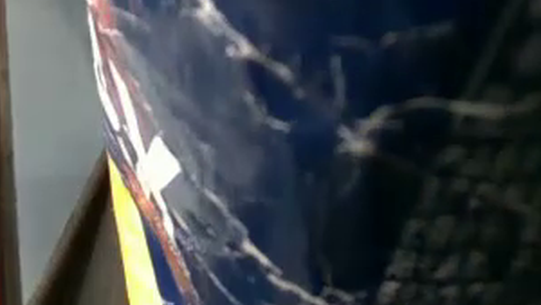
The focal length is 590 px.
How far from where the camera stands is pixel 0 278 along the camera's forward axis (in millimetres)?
192

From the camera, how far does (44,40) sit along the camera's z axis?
10.74 inches

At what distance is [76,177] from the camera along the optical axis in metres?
0.222

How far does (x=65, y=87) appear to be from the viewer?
9.98 inches

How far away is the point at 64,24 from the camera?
282 millimetres

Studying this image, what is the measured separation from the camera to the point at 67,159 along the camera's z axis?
0.228m

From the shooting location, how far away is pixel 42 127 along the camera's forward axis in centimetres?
23.7

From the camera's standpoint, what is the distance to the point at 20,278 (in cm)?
19.2

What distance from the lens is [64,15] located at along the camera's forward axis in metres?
0.287
